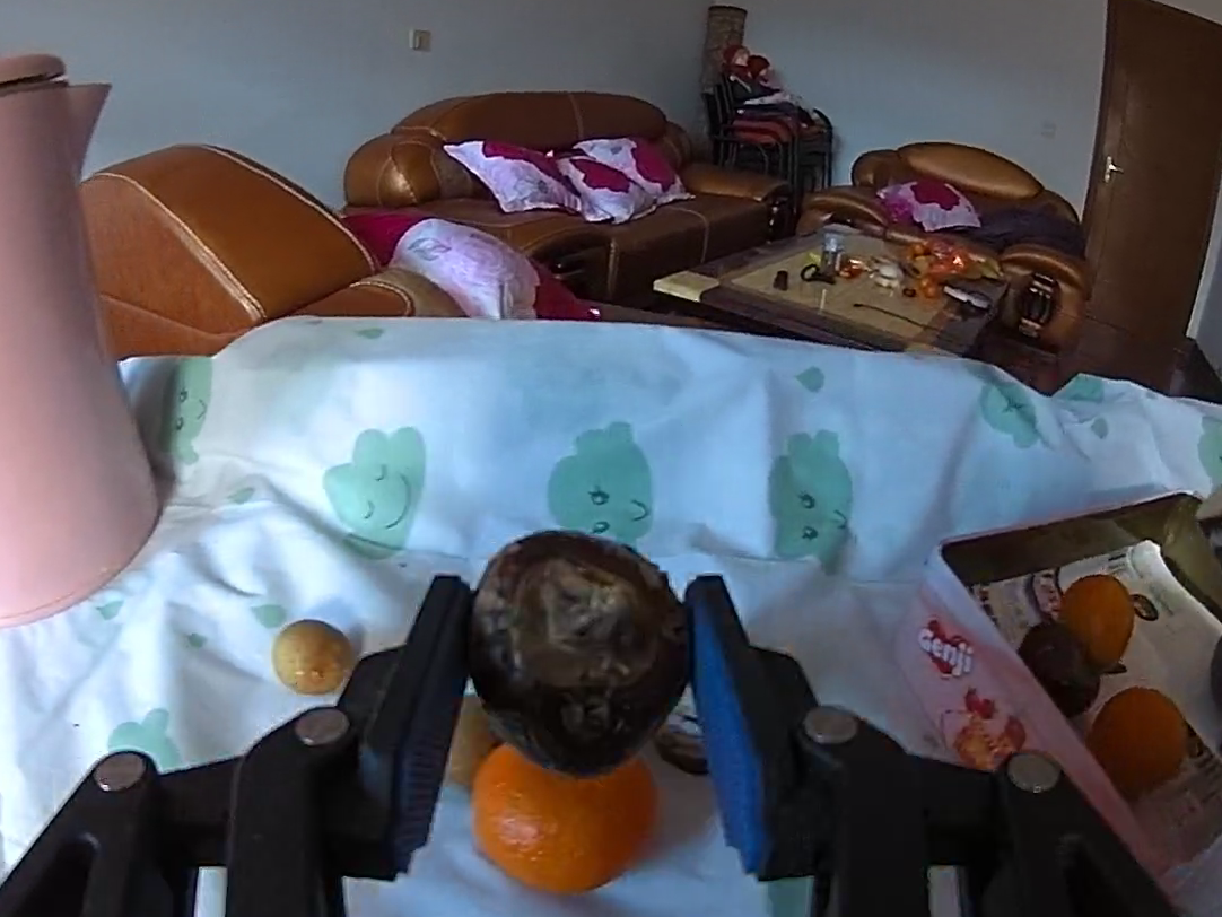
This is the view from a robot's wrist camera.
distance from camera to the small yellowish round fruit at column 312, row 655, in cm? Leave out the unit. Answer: 20
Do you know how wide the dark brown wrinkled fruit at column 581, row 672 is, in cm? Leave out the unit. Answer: 4
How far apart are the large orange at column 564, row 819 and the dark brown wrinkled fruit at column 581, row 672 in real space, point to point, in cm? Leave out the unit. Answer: 7
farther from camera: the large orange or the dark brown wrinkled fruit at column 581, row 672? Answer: large orange
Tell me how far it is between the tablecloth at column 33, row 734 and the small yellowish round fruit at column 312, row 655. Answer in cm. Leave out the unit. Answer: 11
